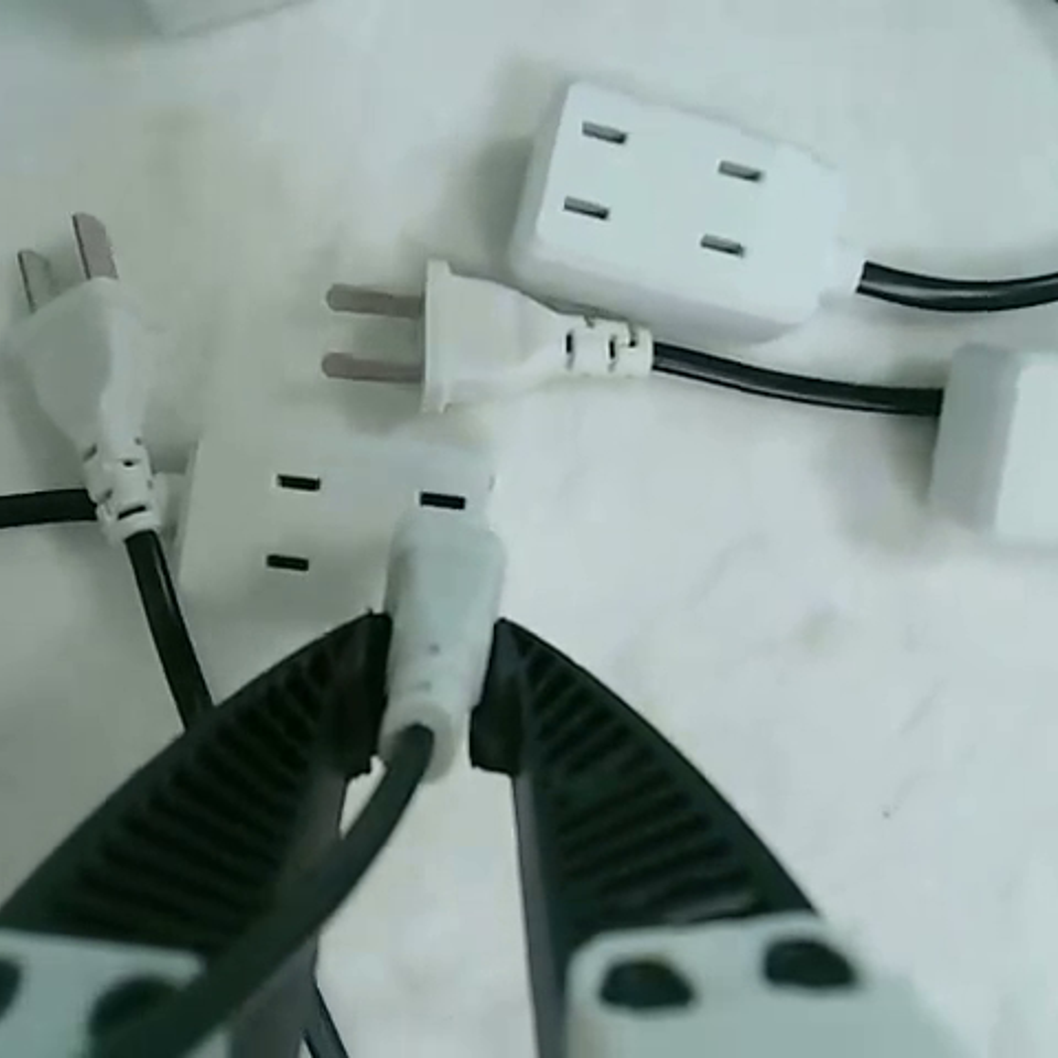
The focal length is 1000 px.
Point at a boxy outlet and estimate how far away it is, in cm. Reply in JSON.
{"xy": [1052, 441], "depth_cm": 15.9}
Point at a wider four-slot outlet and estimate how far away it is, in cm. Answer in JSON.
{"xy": [679, 197], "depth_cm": 16.1}
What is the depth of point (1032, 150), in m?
0.181
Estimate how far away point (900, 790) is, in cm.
17.3
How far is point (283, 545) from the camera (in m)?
0.169
